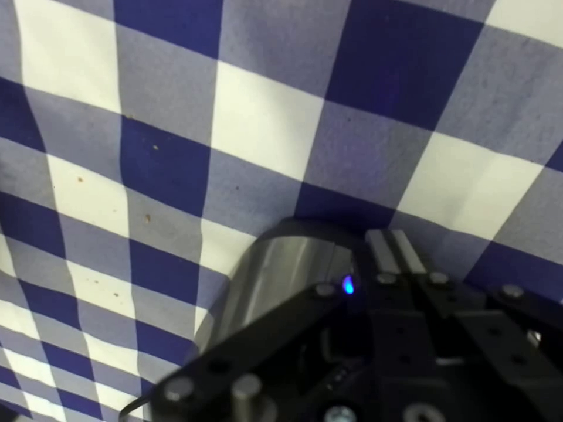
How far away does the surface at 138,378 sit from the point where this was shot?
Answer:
The surface at 138,378 sits about 14.2 inches away.
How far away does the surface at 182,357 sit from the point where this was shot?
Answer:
The surface at 182,357 sits about 12.7 inches away.
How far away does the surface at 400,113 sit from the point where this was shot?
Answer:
The surface at 400,113 sits about 6.4 inches away.
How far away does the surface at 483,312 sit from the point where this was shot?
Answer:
The surface at 483,312 sits about 4.1 inches away.
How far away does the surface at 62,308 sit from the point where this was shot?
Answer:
The surface at 62,308 sits about 12.8 inches away.
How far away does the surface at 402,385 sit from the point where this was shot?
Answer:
The surface at 402,385 sits about 3.1 inches away.
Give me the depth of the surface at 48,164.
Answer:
9.2 inches from the camera.
